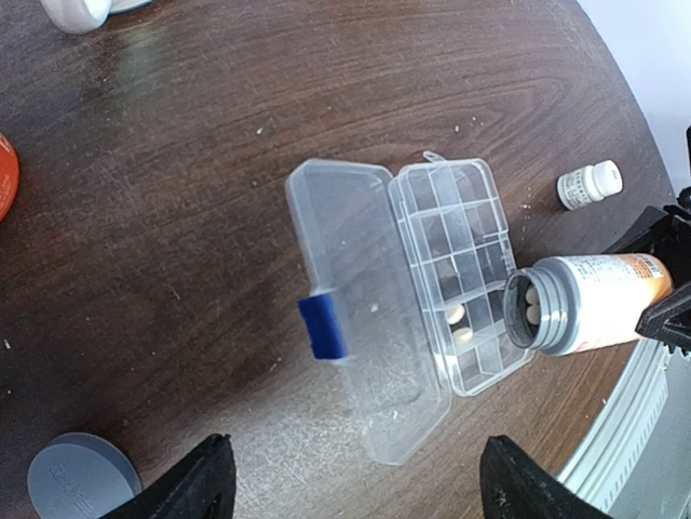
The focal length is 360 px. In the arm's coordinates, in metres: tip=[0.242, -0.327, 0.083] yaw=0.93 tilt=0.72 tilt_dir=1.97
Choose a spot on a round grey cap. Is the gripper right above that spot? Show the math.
Round grey cap: at (82, 478)
Spot straight below the gripper: (293, 409)
Error right in the picture ≈ -0.097 m
Error up in the picture ≈ -0.029 m
Picture right, in the arm's axes = (cos(yaw), sin(yaw)) = (cos(0.93), sin(0.93)) = (0.598, 0.802)
Picture up, in the arm's axes = (-sin(yaw), cos(yaw)) = (-0.802, 0.598)
Move = error right * picture right + error up * picture up = -0.097 * (0.598, 0.802) + (-0.029) * (-0.802, 0.598) = (-0.035, -0.095) m
New position = tip + move = (0.242, -0.327) + (-0.035, -0.095) = (0.207, -0.422) m
Length of the move = sqrt((-0.035)^2 + (-0.095)^2) = 0.101 m
Lined up (within 0.02 m)? 0.101 >= 0.02, so no
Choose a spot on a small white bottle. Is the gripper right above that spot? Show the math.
Small white bottle: at (588, 184)
Spot straight below the gripper: (293, 409)
Error right in the picture ≈ 0.209 m
Error up in the picture ≈ 0.142 m
Picture right, in the arm's axes = (cos(yaw), sin(yaw)) = (cos(0.93), sin(0.93)) = (0.598, 0.802)
Picture up, in the arm's axes = (-sin(yaw), cos(yaw)) = (-0.802, 0.598)
Move = error right * picture right + error up * picture up = 0.209 * (0.598, 0.802) + 0.142 * (-0.802, 0.598) = (0.011, 0.253) m
New position = tip + move = (0.242, -0.327) + (0.011, 0.253) = (0.253, -0.074) m
Length of the move = sqrt(0.011^2 + 0.253^2) = 0.253 m
Lined up (within 0.02 m)? 0.253 >= 0.02, so no
